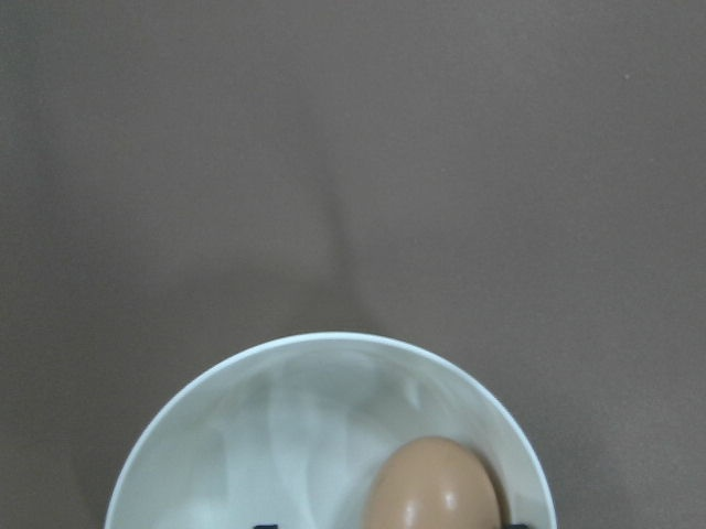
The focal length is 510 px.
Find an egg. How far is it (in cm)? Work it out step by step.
Pixel: (432, 485)
Endpoints: (374, 482), (491, 482)
Size in the image = 491 - 374 = 117 px
True size ≈ 3.7 cm
Depth = focal length × true size / size in the image = 510 × 3.7 / 117 = 16.1 cm
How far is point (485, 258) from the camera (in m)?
0.19
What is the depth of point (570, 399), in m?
0.19
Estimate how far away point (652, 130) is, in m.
0.19
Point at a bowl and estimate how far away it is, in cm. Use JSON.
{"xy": [280, 435], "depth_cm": 17.8}
